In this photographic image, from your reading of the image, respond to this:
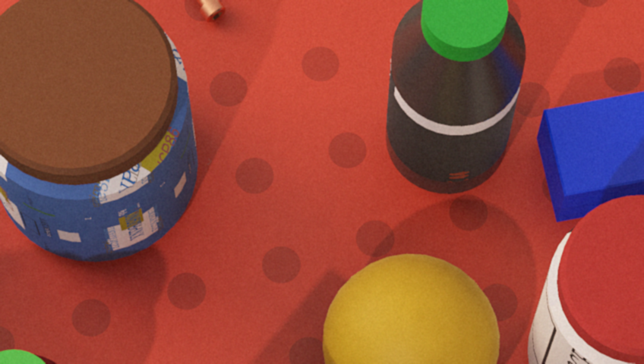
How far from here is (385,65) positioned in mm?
996

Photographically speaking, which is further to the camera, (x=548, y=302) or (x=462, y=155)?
(x=462, y=155)

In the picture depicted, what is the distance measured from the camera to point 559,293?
2.808 feet

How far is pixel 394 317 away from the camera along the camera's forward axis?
893 mm

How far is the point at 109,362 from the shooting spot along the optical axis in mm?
955

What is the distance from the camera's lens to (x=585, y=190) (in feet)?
3.09

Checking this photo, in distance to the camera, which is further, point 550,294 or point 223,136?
point 223,136

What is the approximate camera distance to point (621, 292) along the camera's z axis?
847 mm

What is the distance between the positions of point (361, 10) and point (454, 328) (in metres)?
0.17

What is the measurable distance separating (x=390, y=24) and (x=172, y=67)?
5.70 inches

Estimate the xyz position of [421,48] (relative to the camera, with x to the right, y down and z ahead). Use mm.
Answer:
(36, -48, 878)

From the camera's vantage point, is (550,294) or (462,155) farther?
(462,155)

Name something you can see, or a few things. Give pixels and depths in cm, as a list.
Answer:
- bottle (453, 92): 88.2 cm

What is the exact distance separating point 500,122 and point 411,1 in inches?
4.14

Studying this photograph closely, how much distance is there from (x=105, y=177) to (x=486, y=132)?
0.475 feet

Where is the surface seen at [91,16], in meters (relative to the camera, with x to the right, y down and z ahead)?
(-0.084, -0.060, 0.890)

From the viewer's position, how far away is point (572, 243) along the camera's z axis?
2.797 ft

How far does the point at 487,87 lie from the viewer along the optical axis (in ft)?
2.90
